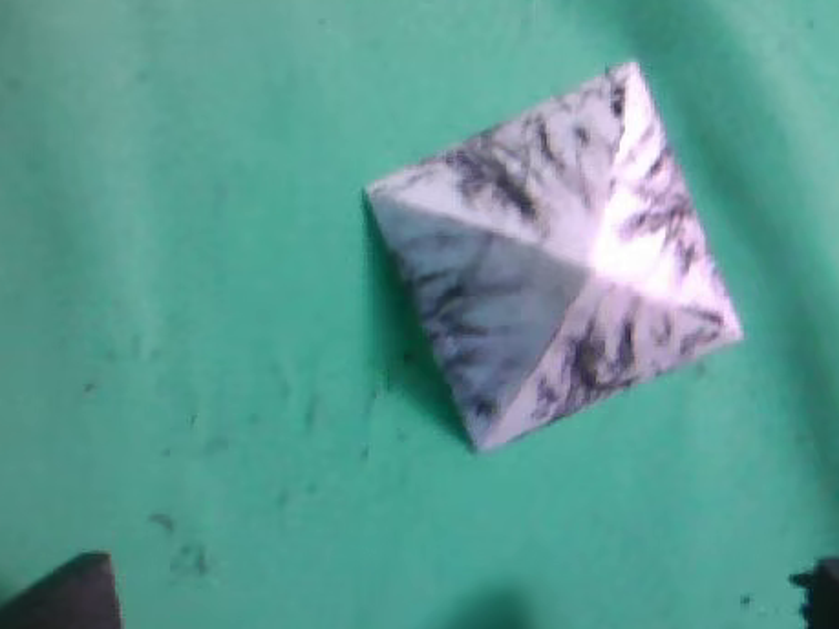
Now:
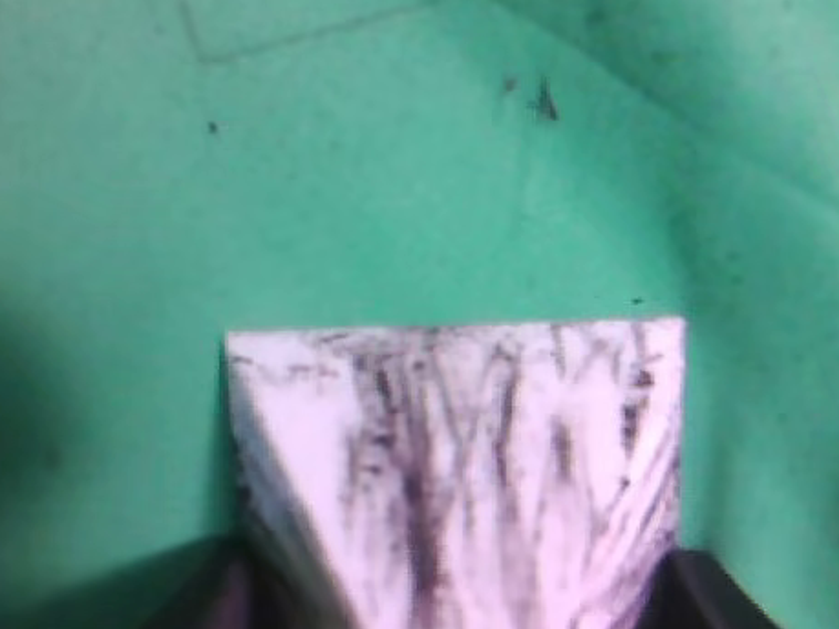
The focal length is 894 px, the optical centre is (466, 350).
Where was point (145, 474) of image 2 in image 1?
[315, 208]
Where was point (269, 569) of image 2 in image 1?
on the gripper
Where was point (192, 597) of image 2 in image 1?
on the gripper
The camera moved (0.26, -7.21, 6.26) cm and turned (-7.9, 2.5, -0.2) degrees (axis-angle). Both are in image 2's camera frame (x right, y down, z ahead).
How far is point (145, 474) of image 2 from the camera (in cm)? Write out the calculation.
Match in image 1: (315, 208)
Lens distortion: small
Without the rotation = (315, 208) rotated by (7.9, -2.5, 0.2) degrees = (270, 75)
Parallax in y = 75 − 474 = -399 px
Pixels from centre = 75 − 350 = -275 px
Depth = (focal length × move down − pixels from centre × move ahead) / parallax = (894 × (-7.21) − (-275) × 6.26) / (-399) = (-6445.74 − (-1721.5)) / (-399) = -4724.24 / (-399) = 11.8 cm
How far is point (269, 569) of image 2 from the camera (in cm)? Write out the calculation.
Match in image 1: it moves with the camera, so can't triangulate
Estimated depth ≈ 10.6 cm
